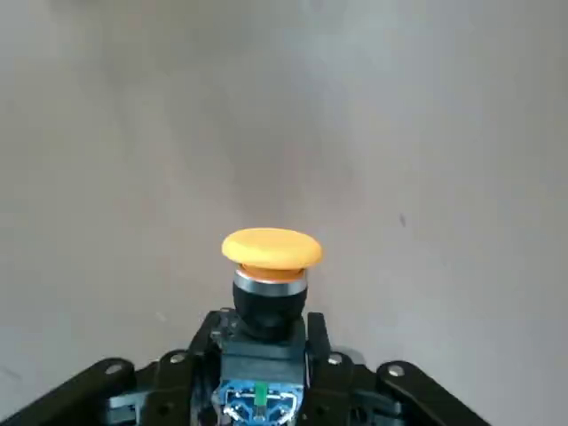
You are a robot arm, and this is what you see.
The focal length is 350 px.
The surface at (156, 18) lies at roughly 28.2 cm from the camera.
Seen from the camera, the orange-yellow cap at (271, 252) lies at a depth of 12.4 cm.
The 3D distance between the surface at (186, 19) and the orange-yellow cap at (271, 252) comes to 24.4 cm.
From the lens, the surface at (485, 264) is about 25.3 cm away.
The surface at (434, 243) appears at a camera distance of 25.8 cm.
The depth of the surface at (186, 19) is 27.8 cm.
